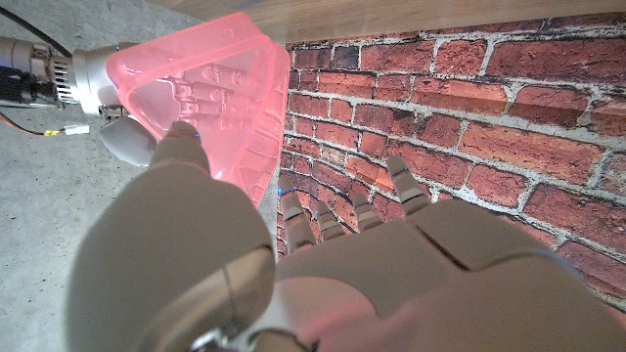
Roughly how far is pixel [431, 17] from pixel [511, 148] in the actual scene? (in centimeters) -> Approximately 26.2 centimeters.
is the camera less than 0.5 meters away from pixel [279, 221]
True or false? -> False.
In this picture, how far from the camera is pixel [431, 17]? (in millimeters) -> 396 millimeters.
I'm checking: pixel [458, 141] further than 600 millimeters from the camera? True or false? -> False.
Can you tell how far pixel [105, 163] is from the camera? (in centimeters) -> It's about 66.4 centimeters away.
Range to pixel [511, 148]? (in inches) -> Close to 15.5 inches.
